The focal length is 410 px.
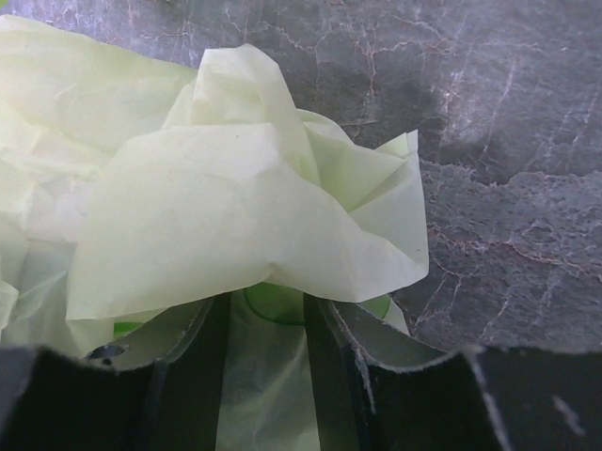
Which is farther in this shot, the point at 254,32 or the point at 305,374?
the point at 254,32

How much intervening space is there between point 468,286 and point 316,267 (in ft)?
0.200

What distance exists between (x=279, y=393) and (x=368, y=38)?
0.430 ft

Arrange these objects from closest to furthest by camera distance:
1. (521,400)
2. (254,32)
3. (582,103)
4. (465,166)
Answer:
1. (521,400)
2. (582,103)
3. (465,166)
4. (254,32)

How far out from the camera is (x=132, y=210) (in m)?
0.114

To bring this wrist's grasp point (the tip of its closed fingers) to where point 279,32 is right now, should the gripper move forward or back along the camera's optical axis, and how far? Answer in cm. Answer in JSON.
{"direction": "forward", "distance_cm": 2.1}

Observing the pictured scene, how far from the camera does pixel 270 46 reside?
0.569 ft

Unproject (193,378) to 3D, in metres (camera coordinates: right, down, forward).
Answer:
(-0.020, 0.029, 0.075)

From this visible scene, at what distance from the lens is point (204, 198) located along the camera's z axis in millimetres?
107

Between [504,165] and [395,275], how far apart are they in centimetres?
4.7

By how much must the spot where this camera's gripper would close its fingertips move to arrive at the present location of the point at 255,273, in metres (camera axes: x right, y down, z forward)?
(0.001, -0.005, -0.046)

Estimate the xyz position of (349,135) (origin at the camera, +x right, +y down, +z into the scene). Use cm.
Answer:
(1.8, -3.4, 15.8)

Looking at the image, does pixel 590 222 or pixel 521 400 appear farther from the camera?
pixel 590 222

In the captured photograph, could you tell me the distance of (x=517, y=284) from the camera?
5.17 inches

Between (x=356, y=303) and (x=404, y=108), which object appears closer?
(x=356, y=303)

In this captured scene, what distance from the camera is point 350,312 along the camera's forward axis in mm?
98

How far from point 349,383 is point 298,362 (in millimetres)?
85

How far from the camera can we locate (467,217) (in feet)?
0.450

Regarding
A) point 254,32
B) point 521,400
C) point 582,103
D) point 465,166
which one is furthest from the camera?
point 254,32

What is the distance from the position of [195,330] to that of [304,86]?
0.116 metres

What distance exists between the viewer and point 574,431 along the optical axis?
0.031 m

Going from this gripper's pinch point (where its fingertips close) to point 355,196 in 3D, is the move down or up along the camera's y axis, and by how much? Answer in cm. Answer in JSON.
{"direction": "up", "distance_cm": 2.8}

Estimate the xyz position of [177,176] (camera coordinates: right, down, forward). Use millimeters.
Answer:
(-35, -14, 112)

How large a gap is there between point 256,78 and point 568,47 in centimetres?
8.7

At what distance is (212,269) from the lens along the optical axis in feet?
0.341

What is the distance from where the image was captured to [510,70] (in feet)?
0.405

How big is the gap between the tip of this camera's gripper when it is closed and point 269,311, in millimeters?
14
